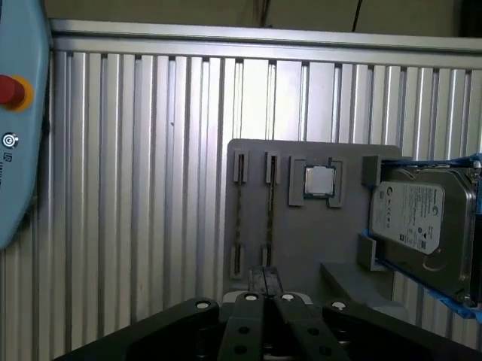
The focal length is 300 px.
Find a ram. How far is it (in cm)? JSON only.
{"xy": [238, 215], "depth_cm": 34.9}
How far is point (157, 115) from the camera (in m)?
0.350
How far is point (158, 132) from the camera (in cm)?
35.1
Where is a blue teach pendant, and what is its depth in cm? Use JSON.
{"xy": [16, 127], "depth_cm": 30.9}
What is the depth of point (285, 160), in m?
0.345
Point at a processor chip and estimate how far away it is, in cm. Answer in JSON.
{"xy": [319, 180], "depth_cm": 33.8}
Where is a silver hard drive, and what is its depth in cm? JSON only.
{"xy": [422, 218], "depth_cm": 25.7}
